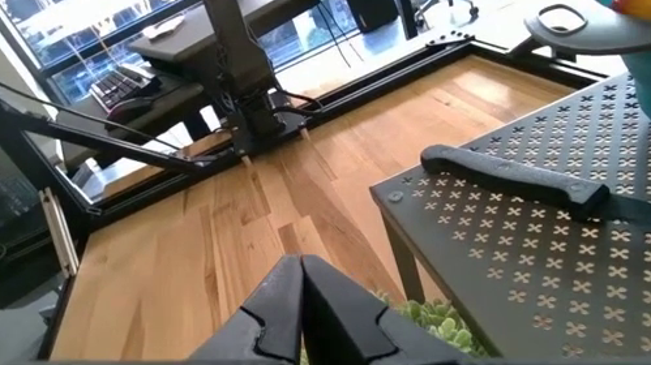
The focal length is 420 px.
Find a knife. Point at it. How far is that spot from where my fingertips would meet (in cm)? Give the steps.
Where the fingertips would meet: pixel (306, 269), depth ≈ 10.9 cm
Knife: pixel (579, 196), depth ≈ 20.3 cm
Ahead = object depth - fingertip depth = 20.3 - 10.9 = 9.4 cm
Right of the fingertips ≈ 14.2 cm
Down from the fingertips ≈ -1.9 cm
Distance = √(ahead² + right² + down²) = √(9.4² + 14.2² + (-1.9)²) = 17.1 cm
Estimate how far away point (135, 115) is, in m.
0.967
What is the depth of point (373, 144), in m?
0.603
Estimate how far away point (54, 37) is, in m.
3.310
